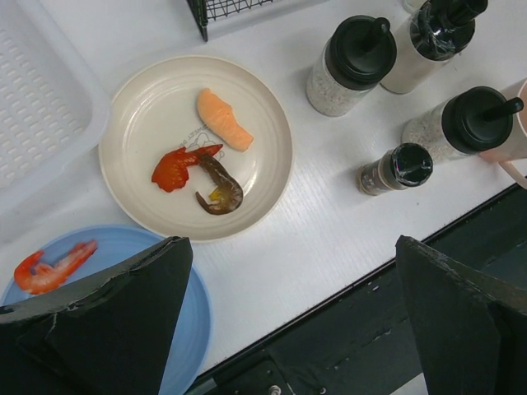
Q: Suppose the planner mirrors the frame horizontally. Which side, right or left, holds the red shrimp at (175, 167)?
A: Right
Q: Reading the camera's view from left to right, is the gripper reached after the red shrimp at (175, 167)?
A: Yes
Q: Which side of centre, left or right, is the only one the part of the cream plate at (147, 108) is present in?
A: Left
